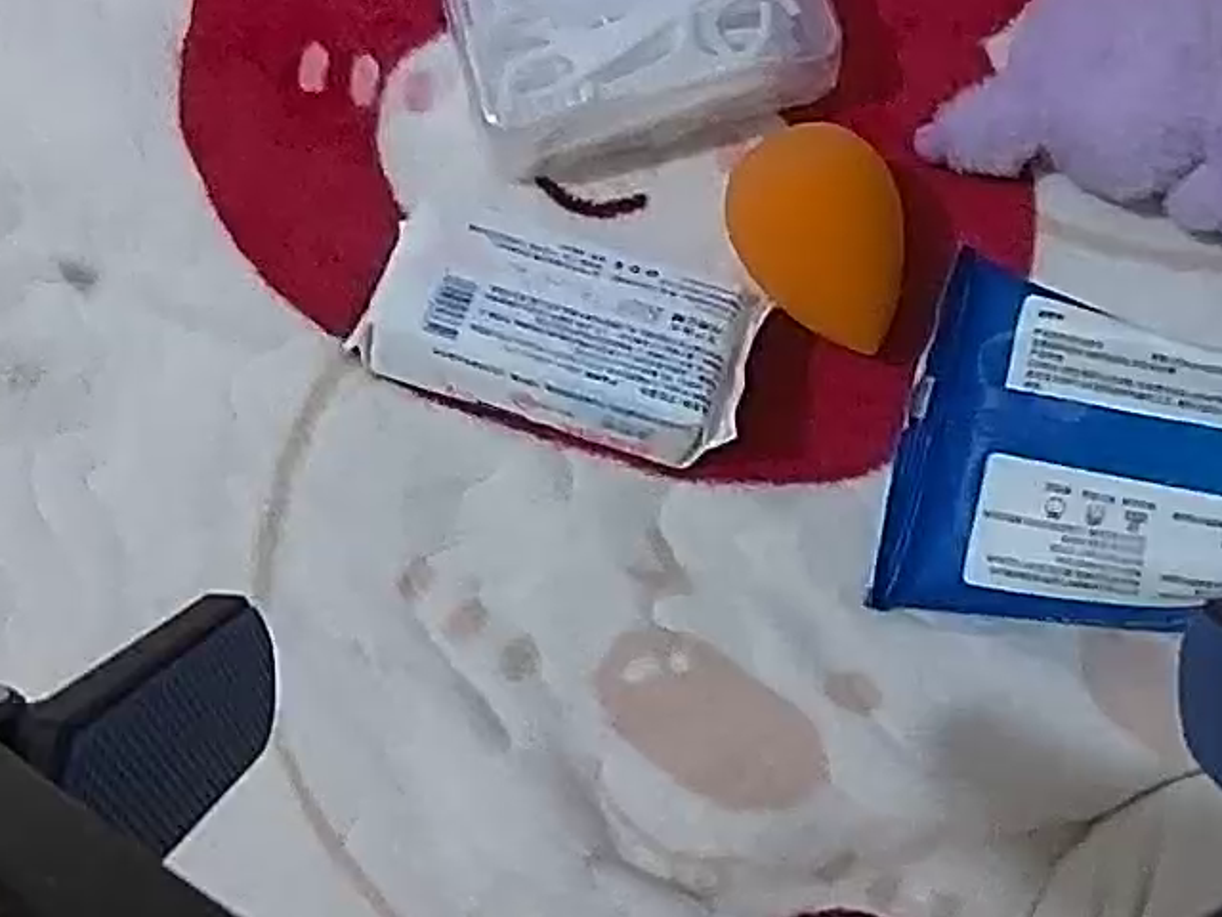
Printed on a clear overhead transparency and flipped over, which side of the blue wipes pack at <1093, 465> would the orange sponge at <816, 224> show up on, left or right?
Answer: right
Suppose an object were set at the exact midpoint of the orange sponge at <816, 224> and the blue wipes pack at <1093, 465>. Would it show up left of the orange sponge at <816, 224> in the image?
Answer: no
